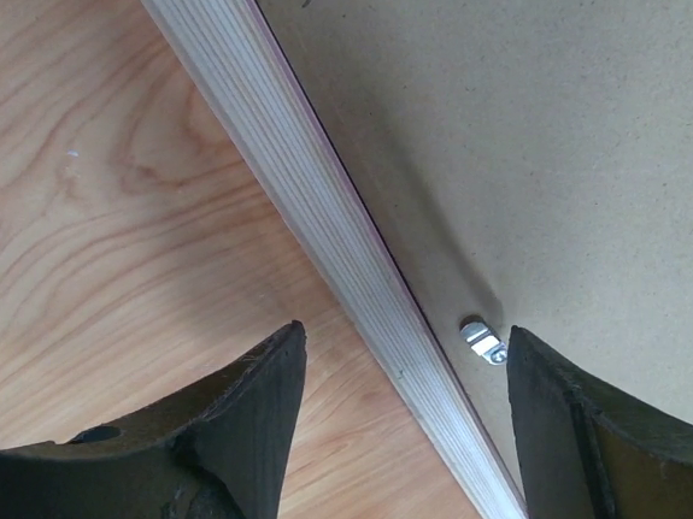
Question: Is the point at column 266, row 133 in excess of 9cm from the lens?
Answer: yes

Question: In this picture, how far from the camera is the point at column 498, row 271, in cm?
Answer: 15.3

Question: Which object, the point at column 379, row 440 or the point at column 240, row 385, has more distance to the camera?
Answer: point at column 379, row 440

Question: How far is the point at column 379, row 440 located from the point at column 240, row 385, in cm?
Answer: 10.9

Question: Quick one: depth of the point at column 358, row 235, in cm?
Answer: 13.9

Question: Could you check if the point at column 5, row 68 is closer to the camera than 26cm?
Answer: yes

